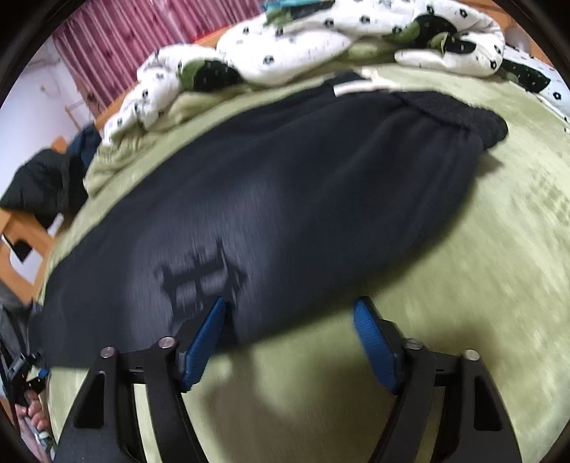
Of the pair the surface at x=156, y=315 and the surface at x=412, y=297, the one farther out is the surface at x=156, y=315.
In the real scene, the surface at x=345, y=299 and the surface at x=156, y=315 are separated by 4.7 inches, point to point.
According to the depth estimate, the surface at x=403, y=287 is 3.9 inches from the camera.
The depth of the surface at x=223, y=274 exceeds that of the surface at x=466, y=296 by 1.5 inches.
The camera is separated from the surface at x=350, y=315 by 4.0 inches.
